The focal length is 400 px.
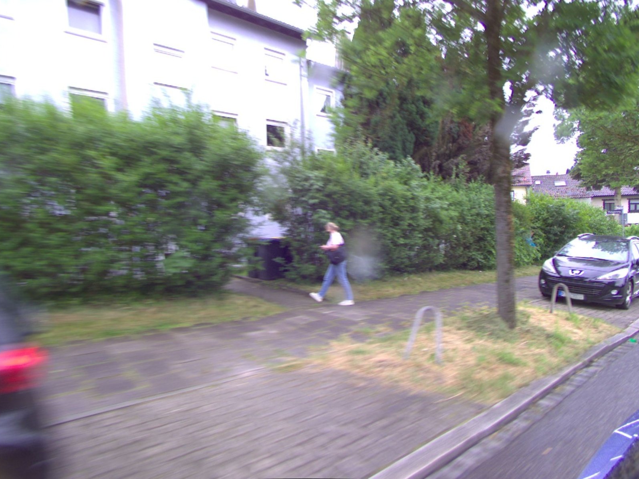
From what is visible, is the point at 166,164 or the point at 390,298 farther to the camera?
the point at 390,298

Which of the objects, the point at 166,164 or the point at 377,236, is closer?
the point at 166,164

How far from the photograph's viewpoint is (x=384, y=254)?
11.0m

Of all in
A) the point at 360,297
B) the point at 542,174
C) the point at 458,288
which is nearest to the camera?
the point at 360,297

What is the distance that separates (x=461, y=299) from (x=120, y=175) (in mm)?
6834

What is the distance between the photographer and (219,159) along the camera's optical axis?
262 inches

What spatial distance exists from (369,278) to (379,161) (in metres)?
2.99

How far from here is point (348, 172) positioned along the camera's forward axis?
10.00 m

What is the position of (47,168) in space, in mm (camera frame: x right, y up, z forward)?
(-3916, 981, 5594)

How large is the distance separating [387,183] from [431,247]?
10.7ft

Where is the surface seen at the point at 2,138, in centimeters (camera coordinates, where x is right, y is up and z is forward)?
(-452, 138, 551)

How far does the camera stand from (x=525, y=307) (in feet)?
24.8

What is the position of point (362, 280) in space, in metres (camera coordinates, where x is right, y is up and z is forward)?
(1.12, -1.03, 10.30)

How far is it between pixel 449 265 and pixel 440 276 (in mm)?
2502

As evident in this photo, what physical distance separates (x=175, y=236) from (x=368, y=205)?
4342mm

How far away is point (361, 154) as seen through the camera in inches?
412

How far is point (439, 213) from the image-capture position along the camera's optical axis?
11177mm

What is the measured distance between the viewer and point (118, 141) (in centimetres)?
586

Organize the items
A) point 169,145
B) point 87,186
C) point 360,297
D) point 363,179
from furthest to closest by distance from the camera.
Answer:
point 363,179 → point 360,297 → point 169,145 → point 87,186

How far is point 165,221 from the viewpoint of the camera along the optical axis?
6.61 m

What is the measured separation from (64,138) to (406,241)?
7.90 metres

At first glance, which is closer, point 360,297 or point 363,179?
point 360,297

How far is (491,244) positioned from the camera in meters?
13.9
